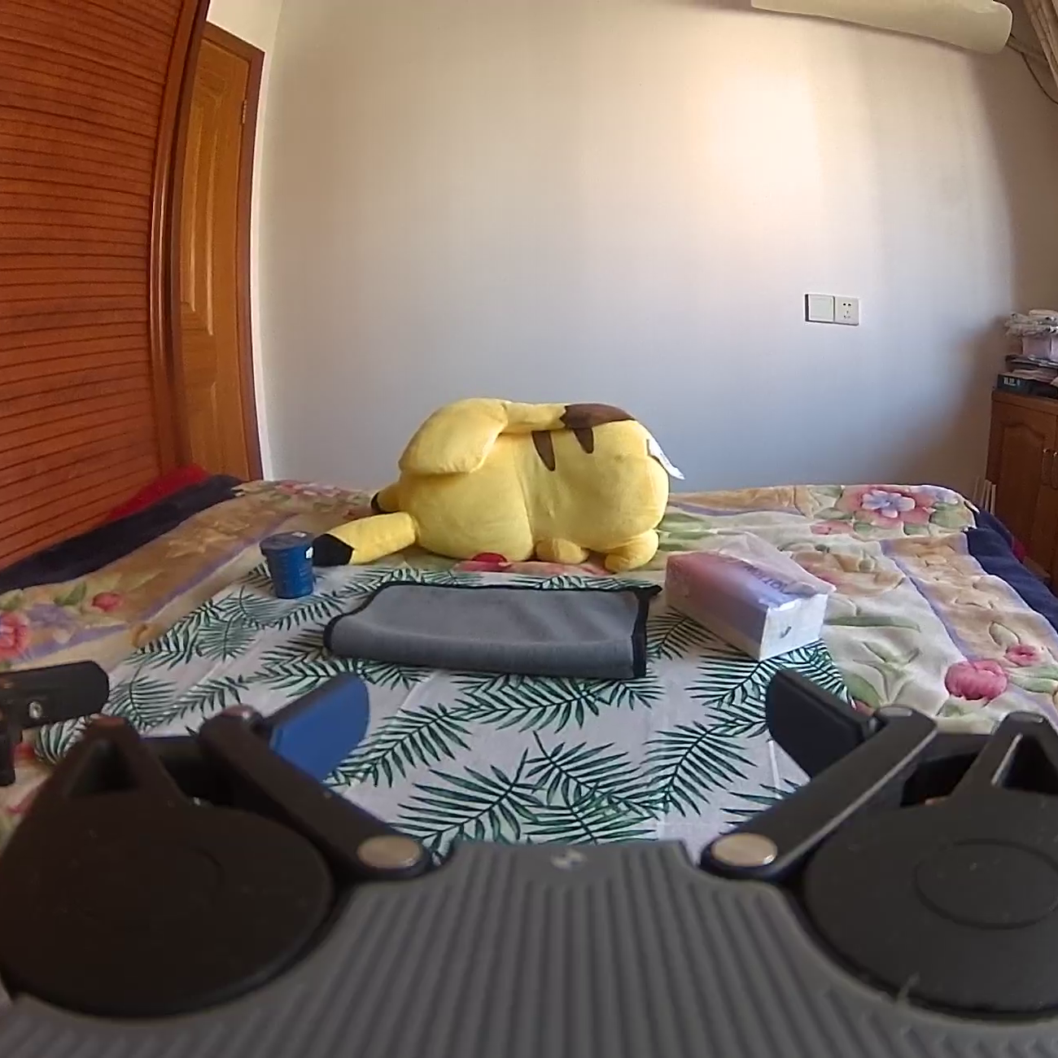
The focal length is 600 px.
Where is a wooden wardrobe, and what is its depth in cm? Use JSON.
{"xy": [80, 442], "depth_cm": 71.8}
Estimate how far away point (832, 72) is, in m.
1.311
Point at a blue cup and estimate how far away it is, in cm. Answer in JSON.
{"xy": [289, 553], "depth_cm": 62.1}
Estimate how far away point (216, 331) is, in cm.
162.2
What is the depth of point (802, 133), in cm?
140.4
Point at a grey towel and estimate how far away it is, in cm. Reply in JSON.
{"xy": [592, 633], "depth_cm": 54.2}
